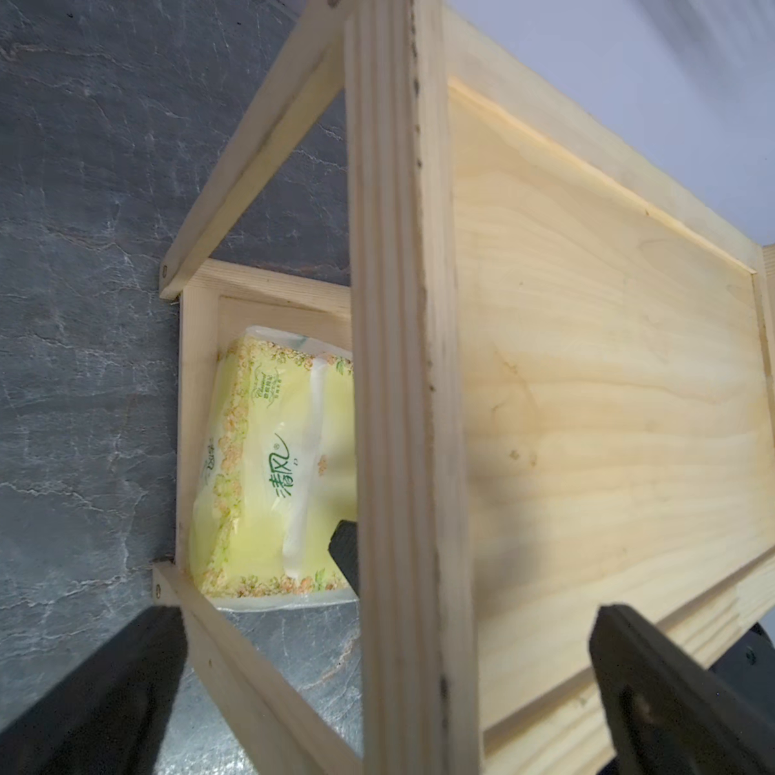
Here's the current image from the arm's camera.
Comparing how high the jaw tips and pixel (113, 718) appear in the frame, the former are higher.
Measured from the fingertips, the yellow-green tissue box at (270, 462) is 5.9 inches away.
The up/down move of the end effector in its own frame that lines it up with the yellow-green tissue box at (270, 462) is 2.1 inches down.
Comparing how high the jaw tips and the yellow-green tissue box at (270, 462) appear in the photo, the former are lower.
